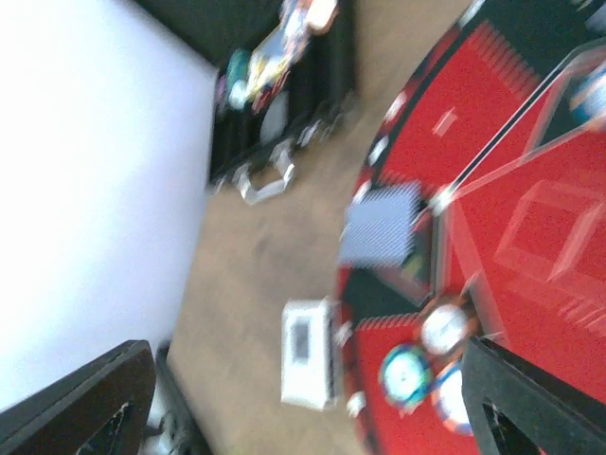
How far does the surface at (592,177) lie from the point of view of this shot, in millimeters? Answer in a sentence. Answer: The surface at (592,177) sits 208 millimetres from the camera.
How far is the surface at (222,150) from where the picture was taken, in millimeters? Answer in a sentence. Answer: From the lens, the surface at (222,150) is about 572 millimetres away.
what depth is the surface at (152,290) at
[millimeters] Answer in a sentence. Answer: Along the camera's viewing axis, the surface at (152,290) is 698 millimetres out.
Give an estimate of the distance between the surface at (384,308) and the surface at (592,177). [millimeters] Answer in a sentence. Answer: In the real scene, the surface at (384,308) and the surface at (592,177) are separated by 169 millimetres, point to point.
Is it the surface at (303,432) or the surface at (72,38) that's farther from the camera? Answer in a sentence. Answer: For the surface at (303,432) versus the surface at (72,38), the deeper object is the surface at (72,38).
